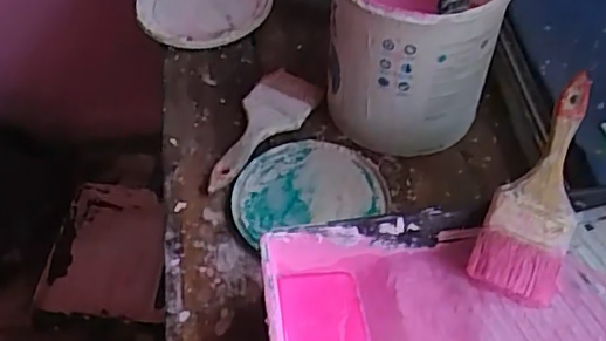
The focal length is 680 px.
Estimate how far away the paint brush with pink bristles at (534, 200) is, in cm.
58.9
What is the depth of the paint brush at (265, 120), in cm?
75.7
